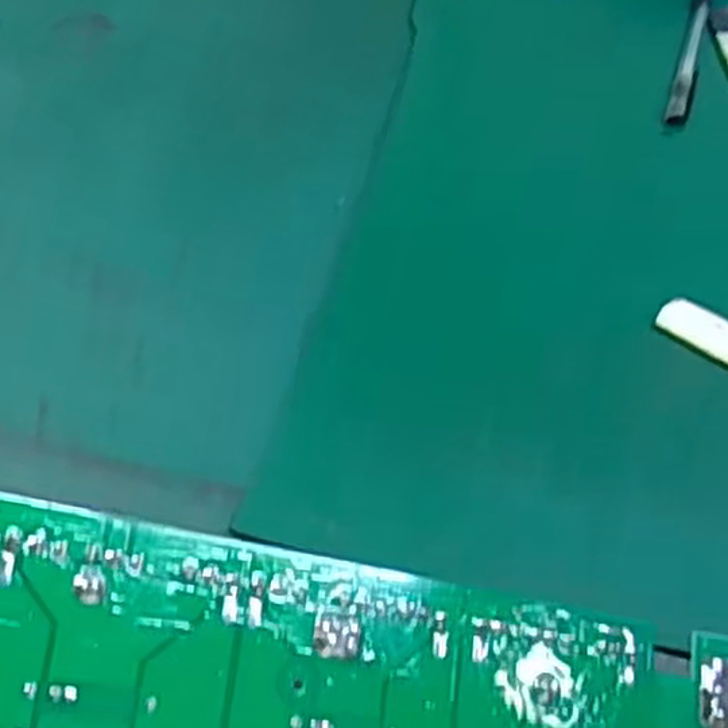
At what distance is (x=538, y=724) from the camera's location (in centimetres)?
25.5

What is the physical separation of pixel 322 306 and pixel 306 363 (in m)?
0.036

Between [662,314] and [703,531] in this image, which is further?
[662,314]

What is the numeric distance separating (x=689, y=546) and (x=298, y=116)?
32.4 cm

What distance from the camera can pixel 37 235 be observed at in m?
0.532

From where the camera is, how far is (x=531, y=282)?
1.733 feet

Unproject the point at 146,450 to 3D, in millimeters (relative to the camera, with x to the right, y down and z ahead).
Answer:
(-101, 40, 455)

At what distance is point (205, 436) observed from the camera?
0.458m

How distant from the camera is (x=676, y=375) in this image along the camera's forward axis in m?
0.486

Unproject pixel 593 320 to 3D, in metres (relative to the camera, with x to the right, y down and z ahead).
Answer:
(0.118, -0.022, 0.511)

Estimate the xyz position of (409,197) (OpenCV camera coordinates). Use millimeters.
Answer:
(25, -92, 551)

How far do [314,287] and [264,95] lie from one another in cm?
15.4

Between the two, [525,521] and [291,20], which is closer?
[525,521]

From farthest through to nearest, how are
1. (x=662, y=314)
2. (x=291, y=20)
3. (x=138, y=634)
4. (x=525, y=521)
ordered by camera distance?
1. (x=291, y=20)
2. (x=662, y=314)
3. (x=525, y=521)
4. (x=138, y=634)

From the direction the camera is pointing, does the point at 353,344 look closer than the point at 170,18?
Yes

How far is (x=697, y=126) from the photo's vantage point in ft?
1.900

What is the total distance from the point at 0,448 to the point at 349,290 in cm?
18.7

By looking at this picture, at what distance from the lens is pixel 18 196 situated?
55.0 cm

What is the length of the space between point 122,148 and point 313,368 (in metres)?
0.192

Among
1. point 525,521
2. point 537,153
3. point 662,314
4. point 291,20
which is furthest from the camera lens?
point 291,20

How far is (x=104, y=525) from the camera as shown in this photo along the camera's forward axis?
21.7cm

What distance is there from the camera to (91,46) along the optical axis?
24.21 inches

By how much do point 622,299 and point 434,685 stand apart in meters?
0.318
